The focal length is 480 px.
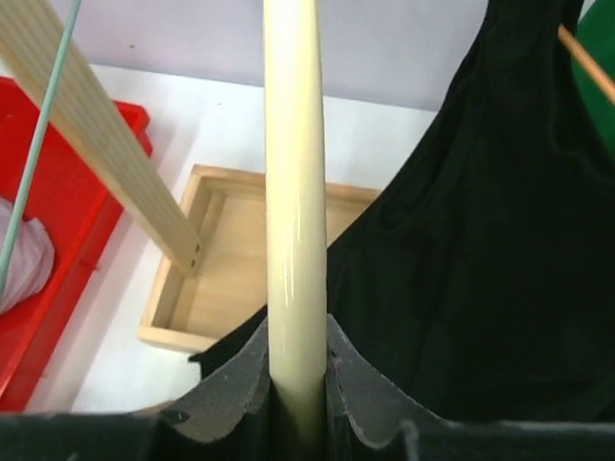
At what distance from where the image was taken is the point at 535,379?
0.319 m

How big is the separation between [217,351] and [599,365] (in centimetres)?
37.8

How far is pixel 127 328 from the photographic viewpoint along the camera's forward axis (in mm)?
600

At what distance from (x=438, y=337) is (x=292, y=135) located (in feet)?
1.310

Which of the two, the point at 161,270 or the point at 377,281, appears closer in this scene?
the point at 377,281

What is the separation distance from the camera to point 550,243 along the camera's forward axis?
289 millimetres

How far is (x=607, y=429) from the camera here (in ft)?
0.108

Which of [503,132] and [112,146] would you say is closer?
[503,132]

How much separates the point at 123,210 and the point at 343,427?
666 mm

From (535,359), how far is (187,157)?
1.803 ft

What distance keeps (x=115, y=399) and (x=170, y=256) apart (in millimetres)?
186

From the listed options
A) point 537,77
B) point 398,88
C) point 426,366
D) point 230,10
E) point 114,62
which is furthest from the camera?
point 114,62

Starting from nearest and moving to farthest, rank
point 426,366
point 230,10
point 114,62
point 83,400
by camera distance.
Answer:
point 426,366 → point 83,400 → point 230,10 → point 114,62

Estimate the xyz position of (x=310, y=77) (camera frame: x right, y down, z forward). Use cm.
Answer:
(0.1, -3.2, 10.1)

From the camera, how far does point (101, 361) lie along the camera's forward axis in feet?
1.916

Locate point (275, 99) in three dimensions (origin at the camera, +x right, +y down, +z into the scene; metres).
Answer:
(-0.007, -0.027, 0.100)

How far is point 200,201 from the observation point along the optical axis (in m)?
0.634

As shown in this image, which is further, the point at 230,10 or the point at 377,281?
the point at 230,10

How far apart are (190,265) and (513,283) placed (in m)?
0.395

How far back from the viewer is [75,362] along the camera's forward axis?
58.6cm

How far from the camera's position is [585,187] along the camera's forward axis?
0.248 meters

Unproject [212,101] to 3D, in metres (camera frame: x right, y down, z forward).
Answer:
(-0.147, -0.199, 0.754)

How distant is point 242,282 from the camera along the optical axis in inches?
24.10
